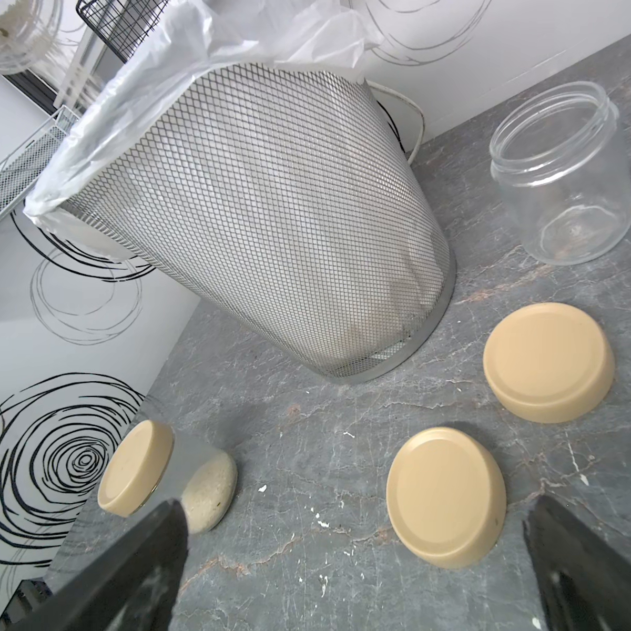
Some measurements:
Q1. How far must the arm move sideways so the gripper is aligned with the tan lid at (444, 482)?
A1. right 58 mm

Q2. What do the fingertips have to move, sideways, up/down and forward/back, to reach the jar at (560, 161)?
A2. right 129 mm, up 69 mm, forward 185 mm

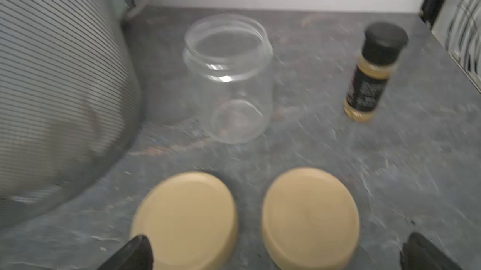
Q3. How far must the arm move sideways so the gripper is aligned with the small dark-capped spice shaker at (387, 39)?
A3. right 101 mm

